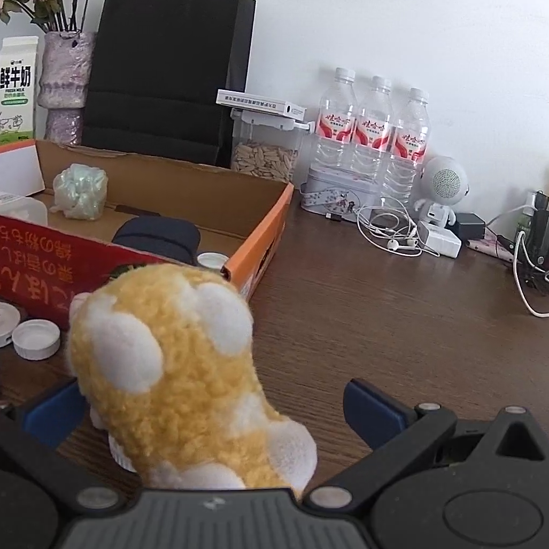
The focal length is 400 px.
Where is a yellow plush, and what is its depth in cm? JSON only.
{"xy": [160, 343], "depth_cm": 10.7}
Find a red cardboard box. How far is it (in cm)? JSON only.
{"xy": [38, 266], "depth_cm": 22.1}
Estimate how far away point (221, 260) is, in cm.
33.8
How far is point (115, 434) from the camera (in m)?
0.118
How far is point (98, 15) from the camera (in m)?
0.638
